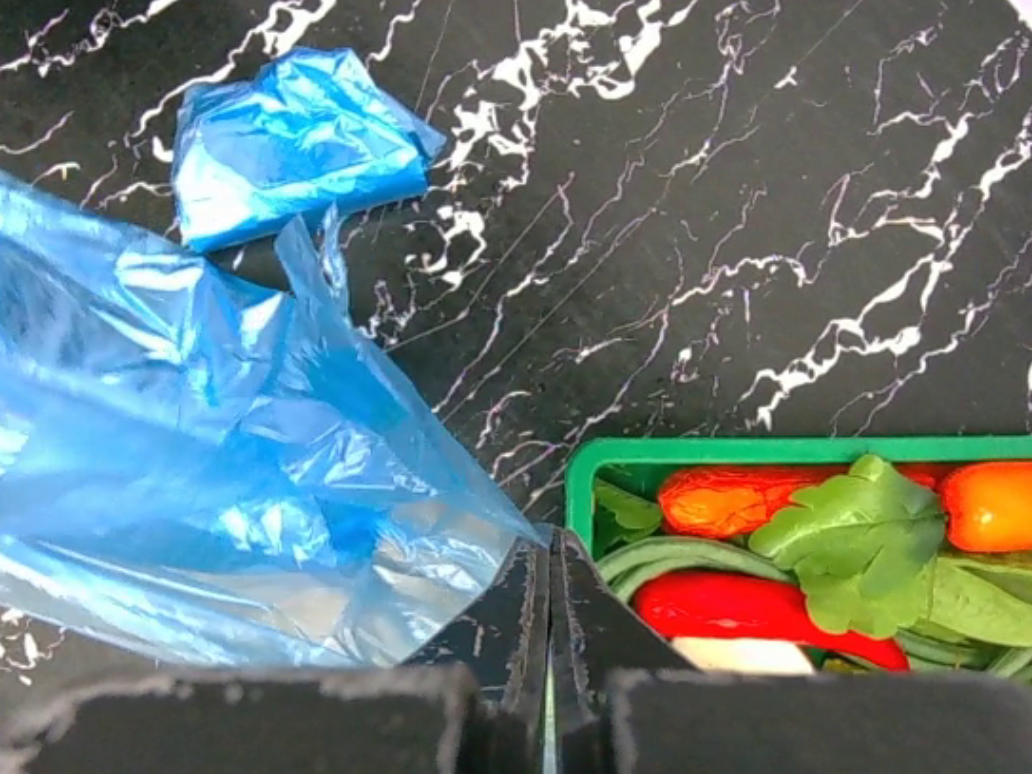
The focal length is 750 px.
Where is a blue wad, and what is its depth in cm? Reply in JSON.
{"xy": [301, 139], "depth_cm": 34.3}
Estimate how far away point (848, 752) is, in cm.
3.2
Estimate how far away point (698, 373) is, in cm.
41.1
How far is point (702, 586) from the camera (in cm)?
35.7
